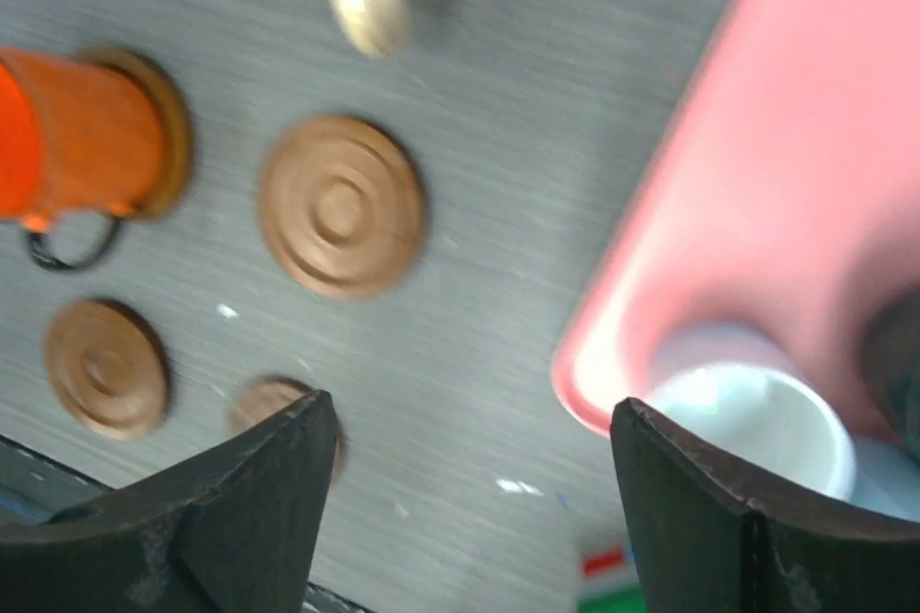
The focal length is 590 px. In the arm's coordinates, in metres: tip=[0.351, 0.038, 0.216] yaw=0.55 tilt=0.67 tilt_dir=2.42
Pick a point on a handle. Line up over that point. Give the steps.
Handle: pixel (38, 246)
Going straight down, the gripper lands at: (556, 283)
Error right in the picture ≈ -0.385 m
Error up in the picture ≈ 0.012 m
Picture right, in the arm's axes = (cos(yaw), sin(yaw)) = (cos(0.55), sin(0.55)) = (0.853, 0.523)
Picture up, in the arm's axes = (-sin(yaw), cos(yaw)) = (-0.523, 0.853)
Move = error right × picture right + error up × picture up = -0.385 × (0.853, 0.523) + 0.012 × (-0.523, 0.853) = (-0.335, -0.191) m
Target = tip + move = (0.351, 0.038) + (-0.335, -0.191) = (0.016, -0.153) m
Distance to move = √((-0.335)² + (-0.191)²) = 0.386 m
Lined up before the move (within 0.02 m)? 0.386 ≥ 0.02, so no
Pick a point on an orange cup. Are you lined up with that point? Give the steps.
Orange cup: pixel (42, 125)
Going straight down, the gripper lands at: (556, 283)
Error right in the picture ≈ -0.246 m
Error up in the picture ≈ 0.084 m
Picture right, in the arm's axes = (cos(yaw), sin(yaw)) = (cos(0.55), sin(0.55)) = (0.853, 0.523)
Picture up, in the arm's axes = (-sin(yaw), cos(yaw)) = (-0.523, 0.853)
Move = error right × picture right + error up × picture up = -0.246 × (0.853, 0.523) + 0.084 × (-0.523, 0.853) = (-0.254, -0.057) m
Target = tip + move = (0.351, 0.038) + (-0.254, -0.057) = (0.097, -0.019) m
Distance to move = √((-0.254)² + (-0.057)²) = 0.260 m
Lined up (within 0.02 m)? 0.260 ≥ 0.02, so no
